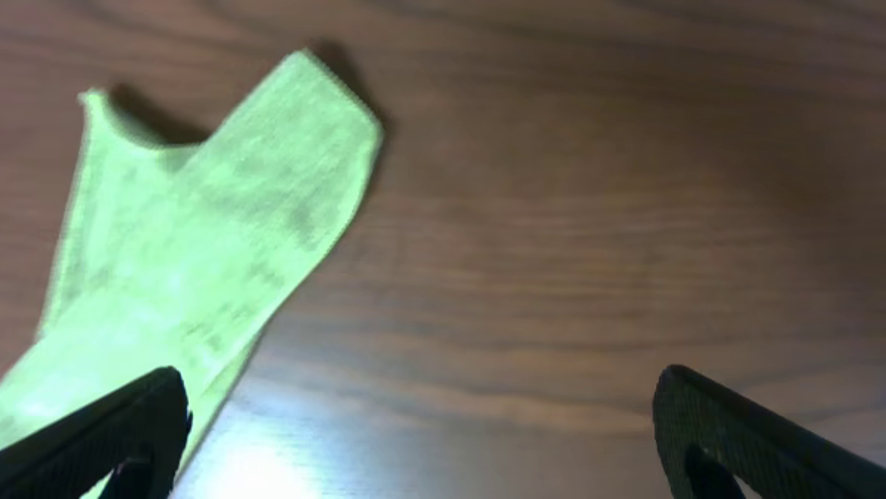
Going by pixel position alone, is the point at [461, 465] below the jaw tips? yes
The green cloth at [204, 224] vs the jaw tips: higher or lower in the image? higher
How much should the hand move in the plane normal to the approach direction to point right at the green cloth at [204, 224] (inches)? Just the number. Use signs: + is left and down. 4.3, 1.2
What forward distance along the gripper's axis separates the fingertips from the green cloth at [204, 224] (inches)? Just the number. 6.1
